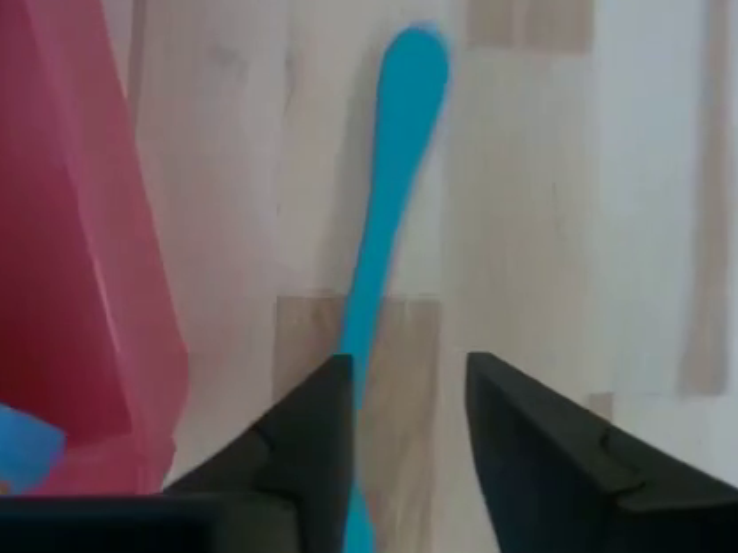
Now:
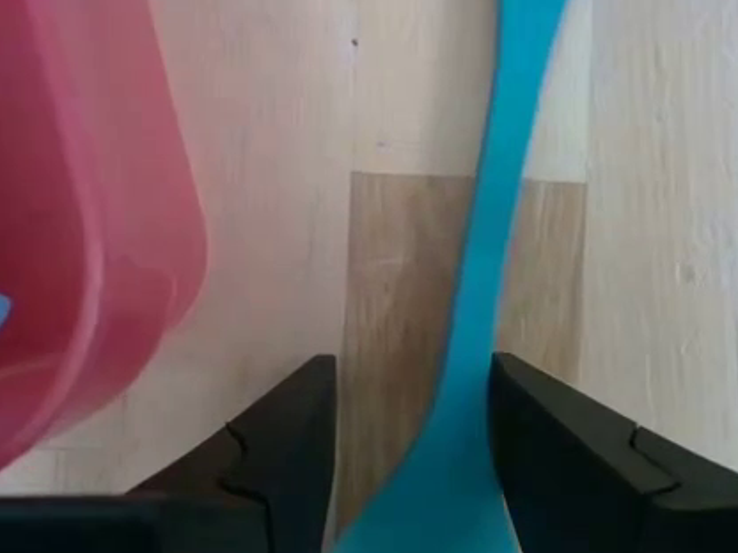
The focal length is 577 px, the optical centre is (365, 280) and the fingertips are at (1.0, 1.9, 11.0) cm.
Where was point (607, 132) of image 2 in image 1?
[453, 262]
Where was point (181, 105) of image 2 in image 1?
[160, 253]
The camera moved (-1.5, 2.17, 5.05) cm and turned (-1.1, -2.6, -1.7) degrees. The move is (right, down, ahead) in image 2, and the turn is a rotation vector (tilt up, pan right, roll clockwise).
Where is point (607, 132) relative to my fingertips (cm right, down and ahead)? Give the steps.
In image 1: (453, 262)
Lens distortion: small
Without the rotation = (453, 262) rotated by (1.1, 2.6, 1.7) degrees = (481, 254)
Shift in x = 481 − 607 = -126 px
Pixels from centre = 481 − 365 = 116 px
Depth = (focal length × move right − pixels from centre × move ahead) / shift = (577 × (-1.5) − 116 × 5.05) / (-126) = (-865.5 − 585.8) / (-126) = -1451.3 / (-126) = 11.5 cm
Right of the camera = (x − centre x) × depth / focal length = (607 − 365) × 11.5 / 577 = 4.8 cm
Down from the camera = (y − centre y) × depth / focal length = (132 − 280) × 11.5 / 577 = -2.9 cm
Offset = (right, down, depth) − fingertips = (4.8, -2.9, 11.5) − (1.0, 1.9, 11.0) = (3.8, -4.8, 0.5) cm
Would closing now pinch that exact spot? no
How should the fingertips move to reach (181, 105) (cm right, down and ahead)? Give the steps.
In image 1: (160, 253)
Lens distortion: small
Without the rotation = (160, 253) rotated by (1.1, 2.6, 1.7) degrees = (190, 237)
Shift in y = 237 − 105 = 132 px
Pixels from centre = 237 − 280 = -43 px
Depth = (focal length × move down − pixels from centre × move ahead) / shift = (577 × 2.17 − (-43) × 5.05) / 132 = (1252.09 − (-217.15)) / 132 = 1469.24 / 132 = 11.1 cm
Right of the camera = (x − centre x) × depth / focal length = (181 − 365) × 11.1 / 577 = -3.5 cm
Down from the camera = (y − centre y) × depth / focal length = (105 − 280) × 11.1 / 577 = -3.4 cm
Offset = (right, down, depth) − fingertips = (-3.5, -3.4, 11.1) − (1.0, 1.9, 11.0) = (-4.5, -5.3, 0.1) cm
Would closing now pinch that exact spot? no
